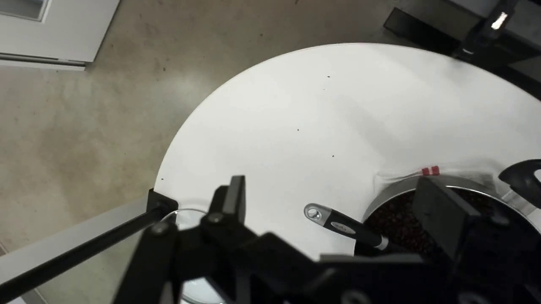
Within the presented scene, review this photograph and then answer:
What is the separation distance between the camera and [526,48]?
388 mm

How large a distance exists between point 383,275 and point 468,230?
0.052m

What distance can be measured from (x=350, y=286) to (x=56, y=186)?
261.6 cm

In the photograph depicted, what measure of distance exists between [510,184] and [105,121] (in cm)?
201.5

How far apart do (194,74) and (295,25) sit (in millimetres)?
571

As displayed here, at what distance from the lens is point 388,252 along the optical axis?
459mm

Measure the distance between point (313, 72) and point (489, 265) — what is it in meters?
0.507

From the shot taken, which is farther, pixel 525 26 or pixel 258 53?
pixel 258 53

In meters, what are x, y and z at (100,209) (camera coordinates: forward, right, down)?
(2.048, -1.118, 0.378)

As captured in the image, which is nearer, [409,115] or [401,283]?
[401,283]

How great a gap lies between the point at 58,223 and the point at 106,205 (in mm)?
550

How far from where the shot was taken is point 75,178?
210.3cm

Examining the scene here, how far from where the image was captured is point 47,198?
7.396 ft

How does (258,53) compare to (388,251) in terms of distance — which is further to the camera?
(258,53)

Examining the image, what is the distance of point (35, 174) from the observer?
2273 millimetres

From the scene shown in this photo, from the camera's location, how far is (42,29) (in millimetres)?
1513

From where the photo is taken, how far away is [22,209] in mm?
2397

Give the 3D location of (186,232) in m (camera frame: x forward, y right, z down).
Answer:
(0.113, -0.031, 0.030)

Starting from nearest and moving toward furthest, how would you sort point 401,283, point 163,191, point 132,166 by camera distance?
point 401,283 → point 163,191 → point 132,166

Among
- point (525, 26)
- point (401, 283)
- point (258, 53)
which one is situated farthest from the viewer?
point (258, 53)

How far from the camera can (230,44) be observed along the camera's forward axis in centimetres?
146.3

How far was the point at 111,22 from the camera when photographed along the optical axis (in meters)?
1.738

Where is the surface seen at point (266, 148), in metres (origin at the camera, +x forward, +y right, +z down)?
(0.625, -0.007, -0.007)
